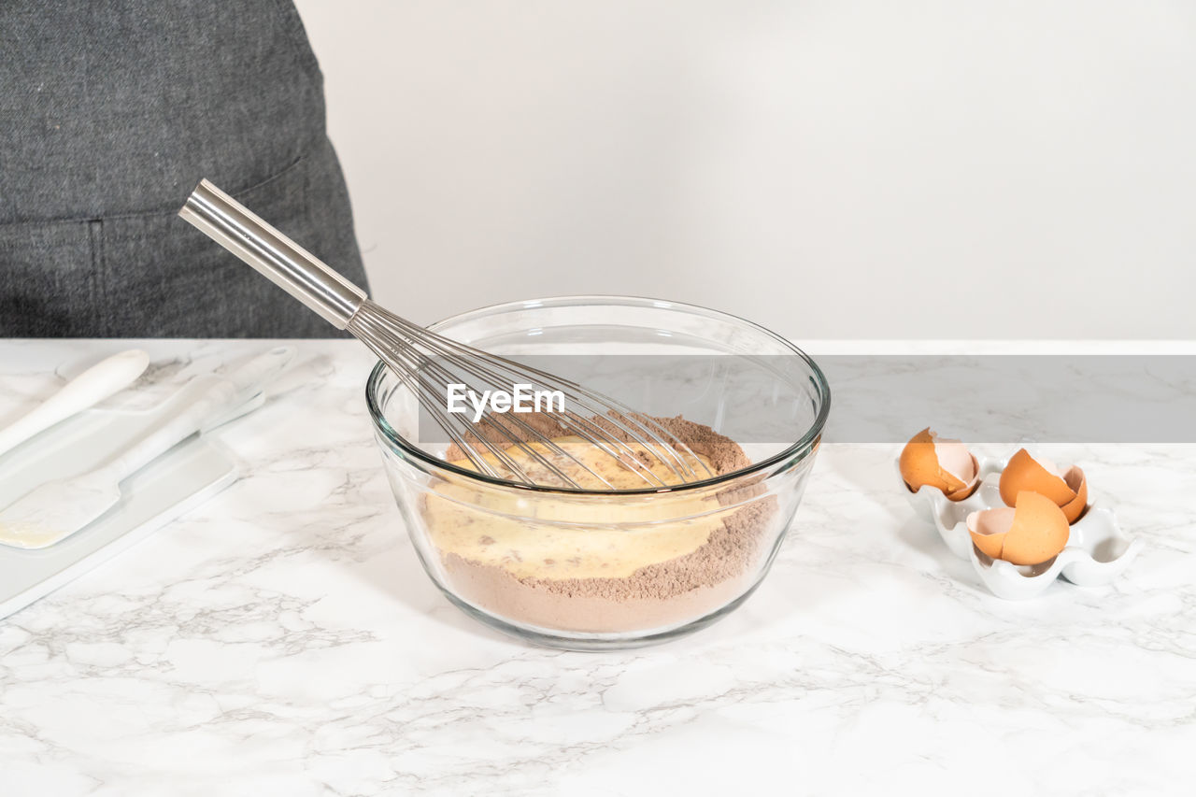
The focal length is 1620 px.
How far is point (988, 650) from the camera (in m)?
0.87
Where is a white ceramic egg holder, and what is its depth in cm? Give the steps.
Position in the image: (1026, 580)
Opposite edges: (902, 490), (1124, 569)
Size in pixels = √((1124 − 902)² + (569 − 490)²) = 236 px
True size ≈ 13.5 cm
Distance from the camera = focal length × true size ÷ size in pixels = 1620 × 13.5 ÷ 236 = 92.7 cm
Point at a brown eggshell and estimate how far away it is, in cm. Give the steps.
Position in the image: (1021, 531)
Opposite edges: (970, 533), (1068, 527)
Size in pixels = √((1068 − 970)² + (533 − 527)²) = 98 px
True size ≈ 5.4 cm
Distance from the camera = focal length × true size ÷ size in pixels = 1620 × 5.4 ÷ 98 = 89.3 cm
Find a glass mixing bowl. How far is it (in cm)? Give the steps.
Position in the image: (606, 529)
Opposite edges: (413, 540), (829, 404)
Size in pixels = √((829 − 413)² + (540 − 404)²) = 438 px
True size ≈ 23.1 cm
Distance from the camera = focal length × true size ÷ size in pixels = 1620 × 23.1 ÷ 438 = 85.4 cm
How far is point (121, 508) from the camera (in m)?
0.99
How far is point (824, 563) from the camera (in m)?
0.94
